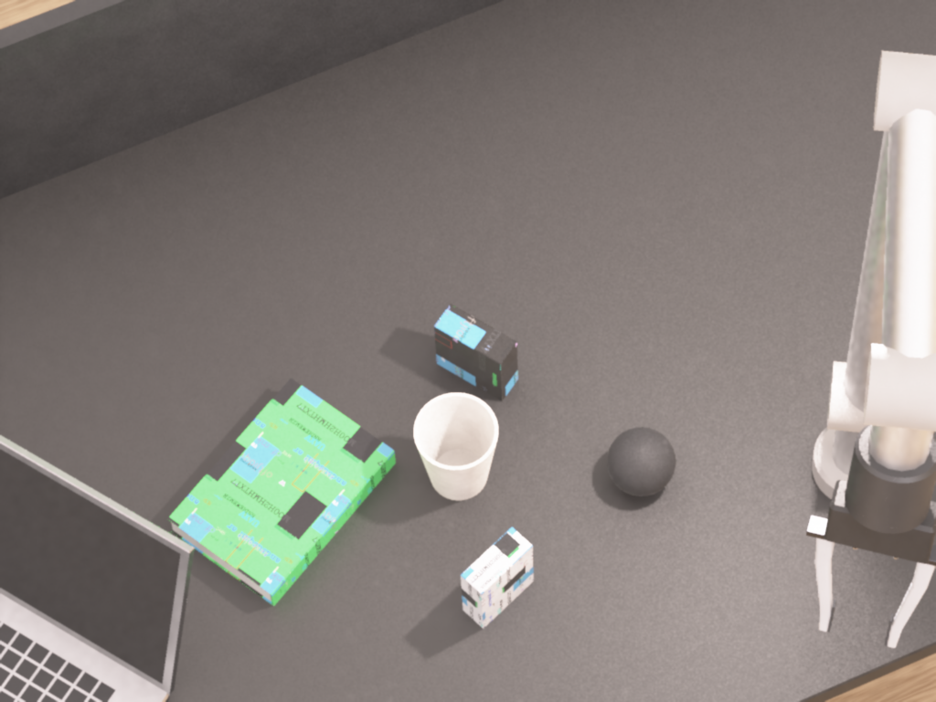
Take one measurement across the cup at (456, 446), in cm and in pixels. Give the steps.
Real size ≈ 7.6 cm
Edges: (417, 446), (494, 446)
Size in pixels = 494 - 417 = 77 px
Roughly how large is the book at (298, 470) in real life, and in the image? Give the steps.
Real size ≈ 19.2 cm
Edges: (218, 565), (345, 416)
Size in pixels = √((345 - 218)² + (565 - 416)²) = 196 px
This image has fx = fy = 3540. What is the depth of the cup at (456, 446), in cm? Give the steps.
Distance from the camera = focal length × real size / size in pixels = 3540 × 7.6 / 77 = 349.4 cm
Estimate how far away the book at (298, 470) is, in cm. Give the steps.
Distance from the camera = focal length × real size / size in pixels = 3540 × 19.2 / 196 = 346.8 cm
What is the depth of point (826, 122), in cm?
360.8
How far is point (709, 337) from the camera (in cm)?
350.5
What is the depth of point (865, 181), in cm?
357.7
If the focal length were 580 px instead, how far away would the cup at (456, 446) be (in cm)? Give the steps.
Distance from the camera = focal length × real size / size in pixels = 580 × 7.6 / 77 = 57.2 cm
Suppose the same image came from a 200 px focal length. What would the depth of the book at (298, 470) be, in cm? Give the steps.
Distance from the camera = focal length × real size / size in pixels = 200 × 19.2 / 196 = 19.6 cm
